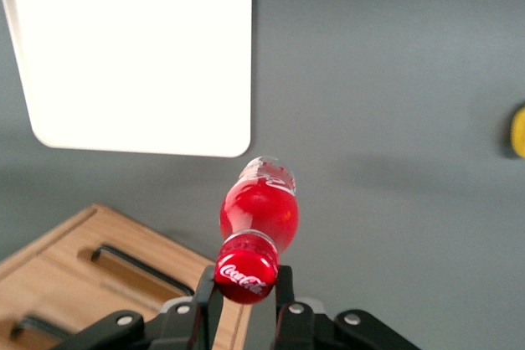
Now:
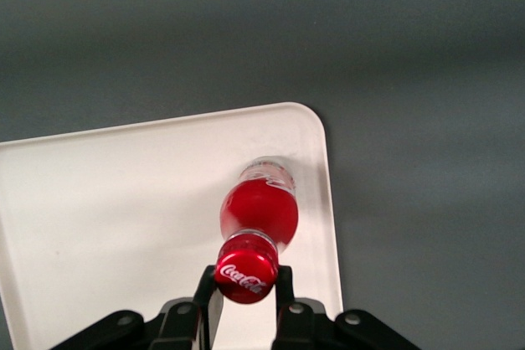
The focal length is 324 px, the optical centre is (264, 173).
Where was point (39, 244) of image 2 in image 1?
[50, 54]
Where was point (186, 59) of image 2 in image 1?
out of view
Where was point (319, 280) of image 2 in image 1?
[237, 106]
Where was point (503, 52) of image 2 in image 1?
out of view
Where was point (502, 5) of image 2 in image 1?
out of view
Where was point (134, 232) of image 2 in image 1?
[117, 55]
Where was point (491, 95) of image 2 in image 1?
out of view
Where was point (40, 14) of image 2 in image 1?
out of view
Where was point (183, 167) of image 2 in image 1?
[155, 11]
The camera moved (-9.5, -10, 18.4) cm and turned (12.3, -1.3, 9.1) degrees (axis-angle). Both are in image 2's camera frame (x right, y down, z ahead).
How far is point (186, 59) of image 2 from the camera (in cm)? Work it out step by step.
In image 1: out of view, so can't triangulate
Depth ≈ 31.2 cm
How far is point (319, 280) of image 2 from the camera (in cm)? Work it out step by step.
In image 1: (237, 106)
Lens distortion: small
With the camera's turn undone = (237, 106) rotated by (-12.3, 1.3, -9.1) degrees = (240, 181)
Disparity in y = 181 − 280 = -99 px
Pixels from centre = 181 − 173 = 8 px
Depth = (focal length × move down − pixels from centre × move ahead) / disparity = (324 × (-10) − 8 × 18.4) / (-99) = (-3240 − 147.2) / (-99) = -3387.2 / (-99) = 34.2 cm
